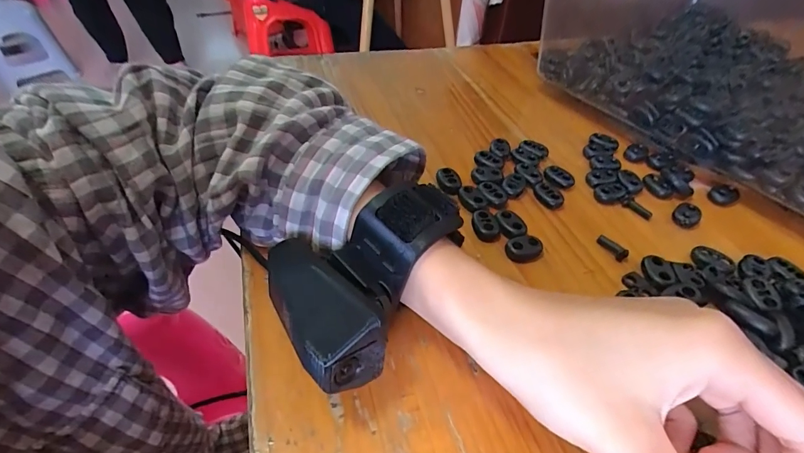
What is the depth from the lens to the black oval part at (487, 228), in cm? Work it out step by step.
Opposite edges: (486, 210), (486, 242)
True size parallel to the image plane: about 2.0 cm
Apparent size = 242 - 210 = 32 px
Focal length: about 390 px
Distance = focal length * true size / apparent size = 390 * 2.0 / 32 = 24.4 cm
